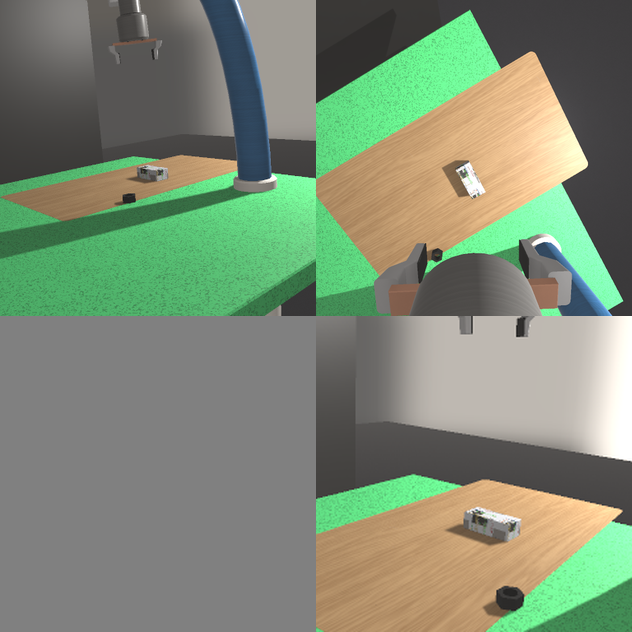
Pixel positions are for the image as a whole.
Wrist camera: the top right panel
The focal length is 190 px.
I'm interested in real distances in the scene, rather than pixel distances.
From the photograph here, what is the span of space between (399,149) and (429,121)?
9.3 centimetres

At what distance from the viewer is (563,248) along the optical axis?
49.5cm

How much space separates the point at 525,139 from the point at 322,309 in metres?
0.653

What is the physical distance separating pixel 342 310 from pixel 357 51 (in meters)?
0.764

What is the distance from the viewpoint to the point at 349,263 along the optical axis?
1.492 feet

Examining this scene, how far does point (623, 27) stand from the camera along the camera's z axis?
3.507ft

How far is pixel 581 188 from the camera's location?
1194mm

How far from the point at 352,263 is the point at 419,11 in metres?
0.769

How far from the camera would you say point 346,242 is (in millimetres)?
447

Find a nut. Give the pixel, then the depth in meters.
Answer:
(437,258), 0.463 meters

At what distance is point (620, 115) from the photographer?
3.753 ft

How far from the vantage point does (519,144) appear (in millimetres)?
445

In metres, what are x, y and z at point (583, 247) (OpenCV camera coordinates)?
(0.290, 0.236, 0.499)

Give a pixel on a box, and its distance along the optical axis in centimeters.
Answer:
[470, 179], 42.0 centimeters

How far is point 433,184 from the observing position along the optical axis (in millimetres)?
442

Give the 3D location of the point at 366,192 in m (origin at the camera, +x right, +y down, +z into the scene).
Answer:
(-0.249, 0.079, 0.432)

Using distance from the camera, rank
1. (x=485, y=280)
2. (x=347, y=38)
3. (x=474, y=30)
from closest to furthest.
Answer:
1. (x=485, y=280)
2. (x=474, y=30)
3. (x=347, y=38)

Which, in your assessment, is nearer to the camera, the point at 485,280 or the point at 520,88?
the point at 485,280

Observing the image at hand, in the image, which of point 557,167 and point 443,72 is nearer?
point 443,72
